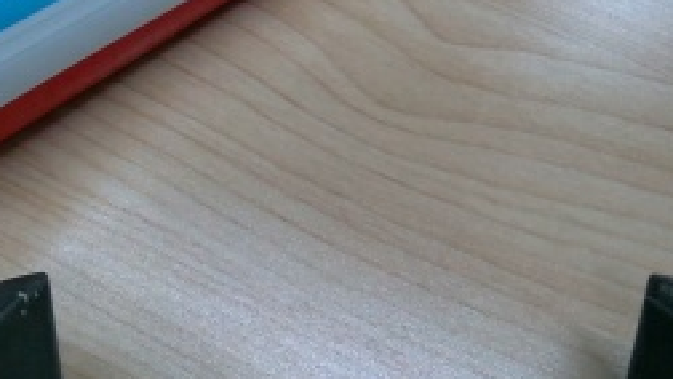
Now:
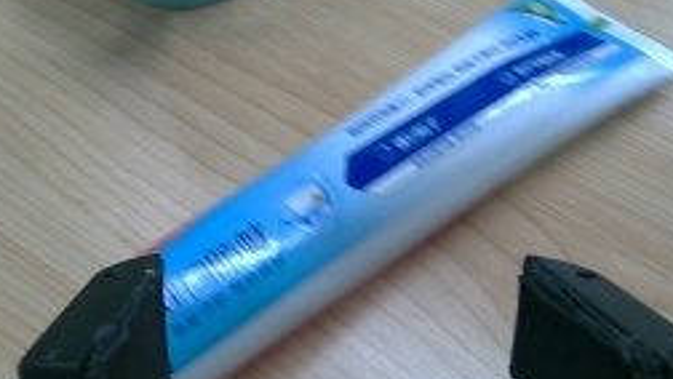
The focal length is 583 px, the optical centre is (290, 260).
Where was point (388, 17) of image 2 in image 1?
out of view
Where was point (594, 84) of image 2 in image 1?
out of view
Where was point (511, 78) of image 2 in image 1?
out of view
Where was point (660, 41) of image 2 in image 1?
out of view
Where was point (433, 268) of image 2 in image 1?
[254, 29]
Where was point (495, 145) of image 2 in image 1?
out of view
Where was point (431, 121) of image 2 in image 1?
out of view
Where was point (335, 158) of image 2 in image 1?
out of view
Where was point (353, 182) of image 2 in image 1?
out of view
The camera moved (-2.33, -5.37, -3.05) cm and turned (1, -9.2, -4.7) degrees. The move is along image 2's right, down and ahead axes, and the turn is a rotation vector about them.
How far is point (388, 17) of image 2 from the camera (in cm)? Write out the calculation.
Same point in image 1: out of view, so can't triangulate
Estimated depth ≈ 21.6 cm
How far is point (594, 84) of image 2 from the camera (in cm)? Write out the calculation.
Same point in image 1: out of view, so can't triangulate
Estimated depth ≈ 17.1 cm
